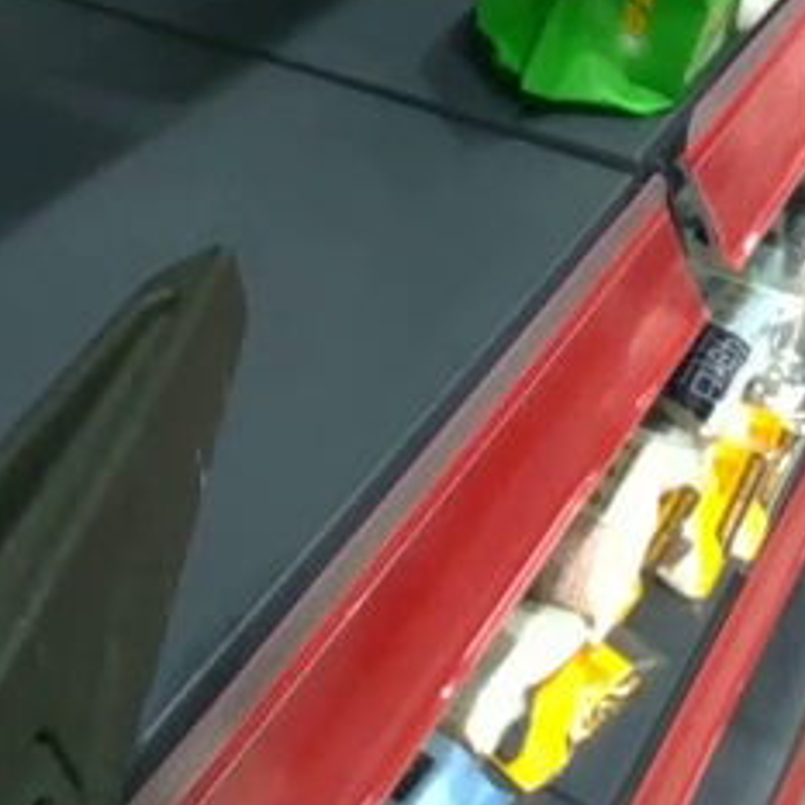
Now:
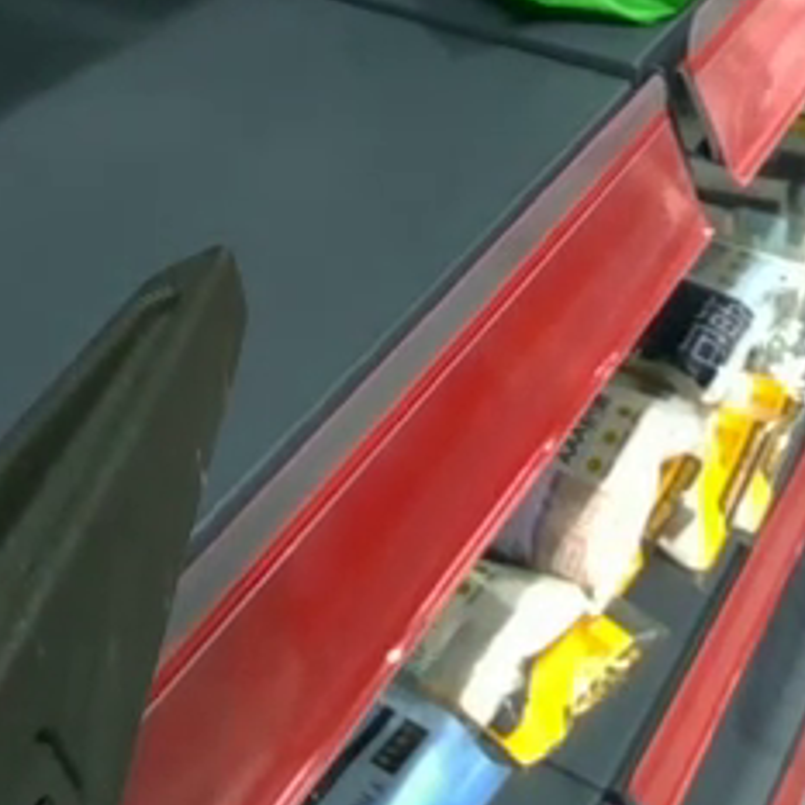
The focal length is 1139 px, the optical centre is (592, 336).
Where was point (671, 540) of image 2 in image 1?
[670, 569]
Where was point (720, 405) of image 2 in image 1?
[717, 438]
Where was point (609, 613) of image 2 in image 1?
[610, 641]
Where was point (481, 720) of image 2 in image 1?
[486, 748]
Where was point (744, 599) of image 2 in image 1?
[742, 624]
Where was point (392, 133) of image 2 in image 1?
[409, 229]
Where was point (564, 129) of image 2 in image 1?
[571, 227]
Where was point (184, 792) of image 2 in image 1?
out of view
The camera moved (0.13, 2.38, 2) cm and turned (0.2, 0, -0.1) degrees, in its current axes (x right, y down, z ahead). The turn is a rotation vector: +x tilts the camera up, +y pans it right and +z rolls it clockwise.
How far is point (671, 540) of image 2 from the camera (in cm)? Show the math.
Same point in image 1: (670, 569)
Lens distortion: small
Without the rotation = (670, 569) rotated by (-0.2, 0, 0.1) degrees = (670, 573)
Disparity in y = 573 - 540 = 33 px
Pixels from centre = 573 - 336 = 237 px
Depth = (focal length · move down - pixels from centre · move ahead) / disparity = (1139 · 2.38 - 237 · 2) / 33 = (2710.82 - 474) / 33 = 2236.82 / 33 = 67.8 cm
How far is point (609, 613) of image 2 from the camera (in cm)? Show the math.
Same point in image 1: (610, 641)
Lens distortion: small
Without the rotation = (610, 641) rotated by (-0.2, 0, 0.1) degrees = (609, 645)
Disparity in y = 645 - 613 = 32 px
Pixels from centre = 645 - 336 = 309 px
Depth = (focal length · move down - pixels from centre · move ahead) / disparity = (1139 · 2.38 - 309 · 2) / 32 = (2710.82 - 618) / 32 = 2092.82 / 32 = 65.4 cm
